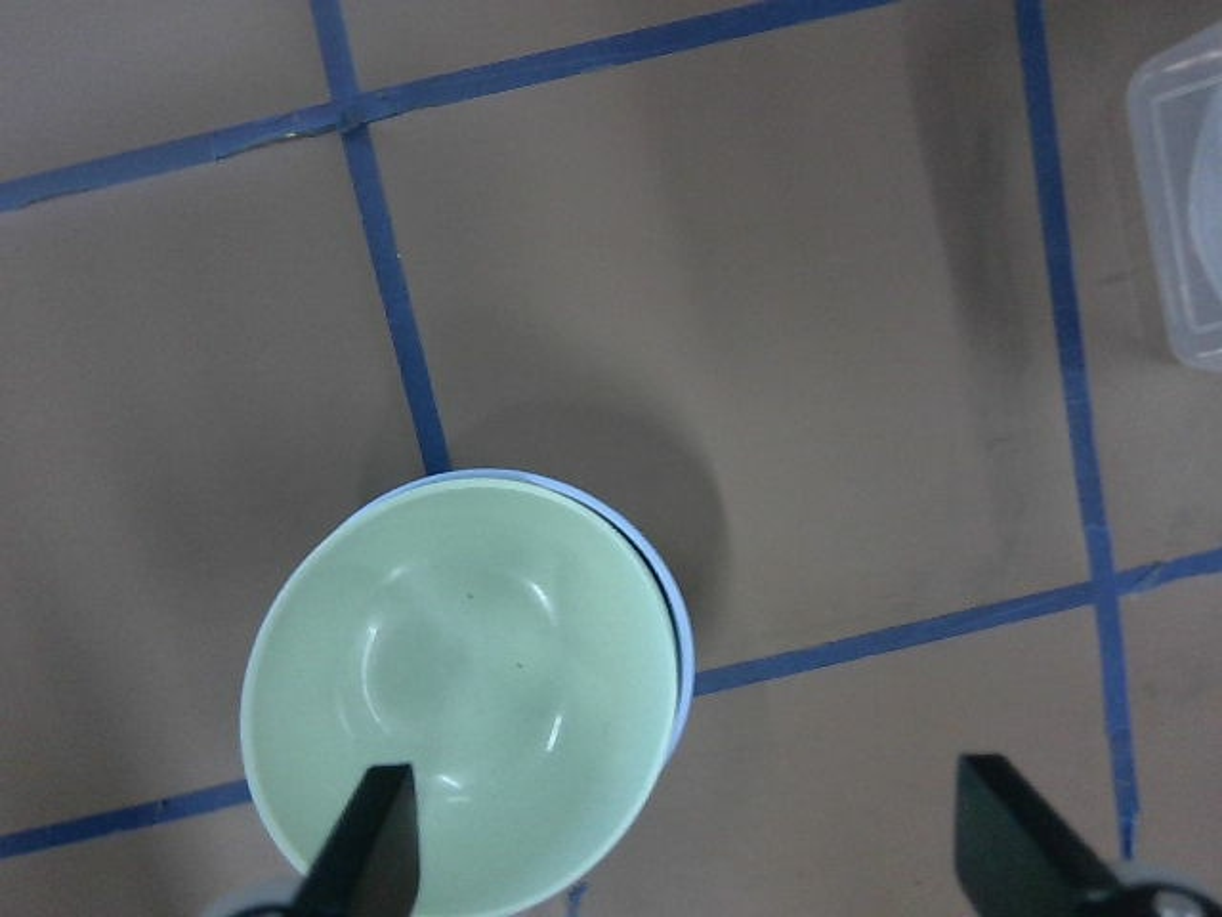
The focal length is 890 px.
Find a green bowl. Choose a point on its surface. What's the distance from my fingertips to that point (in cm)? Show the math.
Where the fingertips would meet: at (680, 778), depth ≈ 16.0 cm
Green bowl: at (478, 635), depth ≈ 33.9 cm
Forward = object depth - fingertip depth = 33.9 - 16.0 = 17.9 cm
Right of the fingertips ≈ -6.4 cm
Down from the fingertips ≈ 1.0 cm
Straight-line distance = √(forward² + right² + down²) = √(17.9² + (-6.4)² + 1.0²) = 19.0 cm
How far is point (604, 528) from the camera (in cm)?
28.9
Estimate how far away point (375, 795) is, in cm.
13.3
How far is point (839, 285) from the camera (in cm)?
33.0
